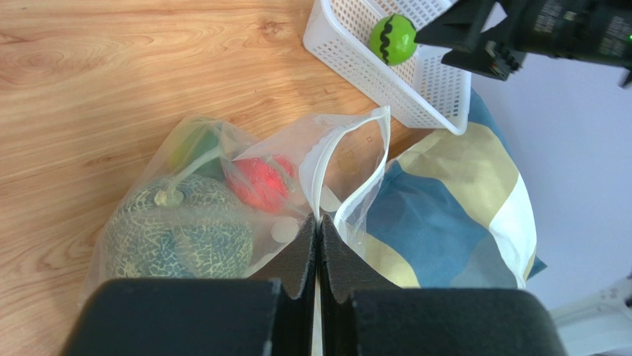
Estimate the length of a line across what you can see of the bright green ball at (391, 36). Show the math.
Real size: about 8.0 cm
Edges: (377, 23), (412, 55)
Apparent size = sqrt((412 - 377)^2 + (55 - 23)^2) = 47 px
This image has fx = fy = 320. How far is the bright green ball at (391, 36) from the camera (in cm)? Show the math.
Depth = focal length * real size / apparent size = 320 * 8.0 / 47 = 54.5 cm
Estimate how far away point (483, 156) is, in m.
0.518
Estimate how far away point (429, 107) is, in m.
0.508
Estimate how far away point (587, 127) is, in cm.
59.2
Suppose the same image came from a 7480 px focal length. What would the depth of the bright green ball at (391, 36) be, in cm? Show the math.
Depth = focal length * real size / apparent size = 7480 * 8.0 / 47 = 1273.2 cm
